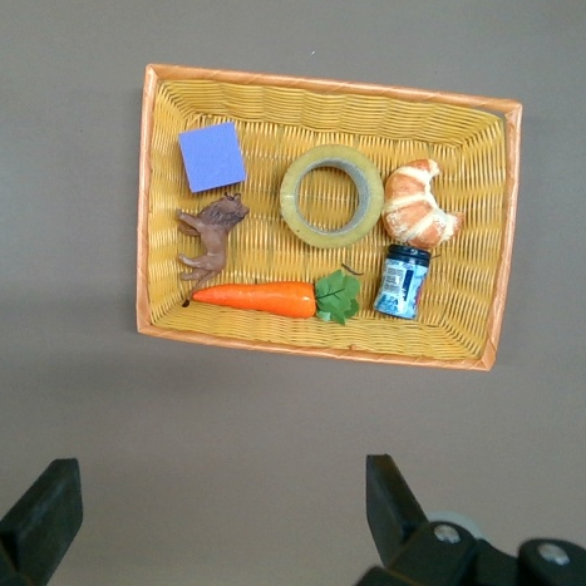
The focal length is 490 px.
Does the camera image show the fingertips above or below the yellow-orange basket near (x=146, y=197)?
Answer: below
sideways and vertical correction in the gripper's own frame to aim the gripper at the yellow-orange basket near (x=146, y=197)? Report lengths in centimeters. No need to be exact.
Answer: 10 to the left, 11 up
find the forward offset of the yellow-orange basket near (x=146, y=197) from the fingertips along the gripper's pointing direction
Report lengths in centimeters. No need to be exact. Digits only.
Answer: 35
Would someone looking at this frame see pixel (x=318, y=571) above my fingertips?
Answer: no
